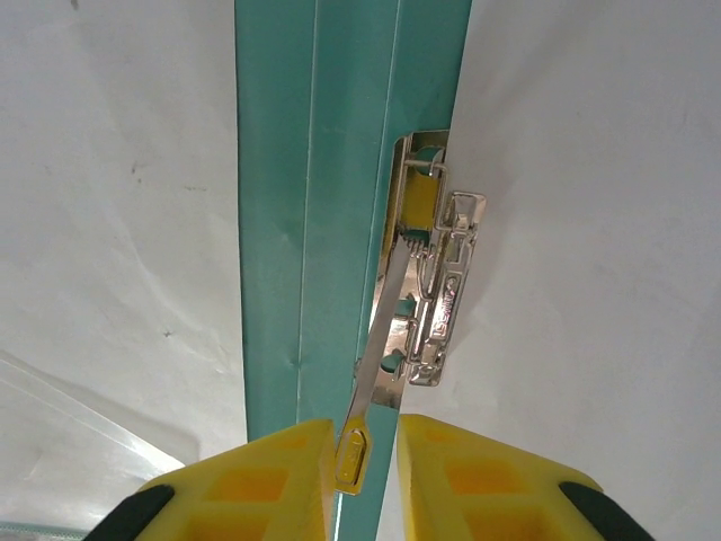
**which is deeper pixel (x=566, y=215) or pixel (x=332, y=461)**
Pixel (x=566, y=215).

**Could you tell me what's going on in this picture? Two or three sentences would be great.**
A shiny metal clip mechanism, like those used to hold papers in a file, is fixed to a teal strip with pale, slightly creased surfaces on either side. A flat metal lever with a yellow tip extends from the clip toward two yellow gripper fingers at the bottom of the view. A clear, shiny edge of something transparent also shows at the lower left.

**depth of pixel (x=229, y=94)**
11.8 cm.

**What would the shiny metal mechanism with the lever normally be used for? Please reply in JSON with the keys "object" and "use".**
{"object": "metal lever clip", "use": "holding loose papers together in a file or folder"}

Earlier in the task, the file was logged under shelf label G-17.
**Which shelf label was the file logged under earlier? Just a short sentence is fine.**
The file was logged under shelf label G-17.

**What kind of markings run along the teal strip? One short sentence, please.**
Thin, lighter crease lines run lengthwise along the teal strip.

**How much distance separates the camera from the metal clip at pixel (x=436, y=282)?**
14.0 cm.

